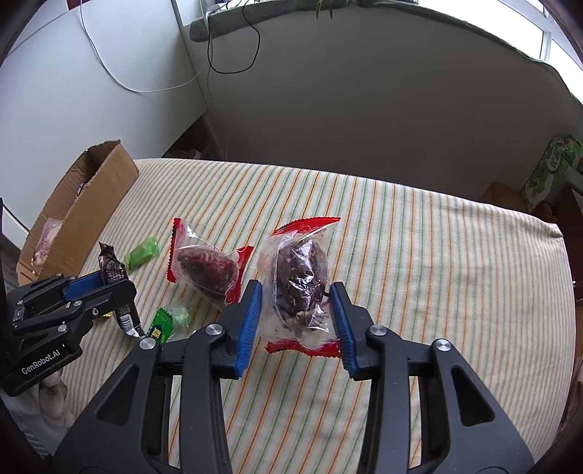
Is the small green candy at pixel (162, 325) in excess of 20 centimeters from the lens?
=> no
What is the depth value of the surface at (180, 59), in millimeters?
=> ~439 millimeters
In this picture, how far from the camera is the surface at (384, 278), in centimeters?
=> ~15.3 centimeters
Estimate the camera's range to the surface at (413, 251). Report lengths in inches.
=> ~6.3 inches
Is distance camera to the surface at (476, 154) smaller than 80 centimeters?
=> yes
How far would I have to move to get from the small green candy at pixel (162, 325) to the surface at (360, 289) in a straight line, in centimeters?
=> ~15.6 centimeters
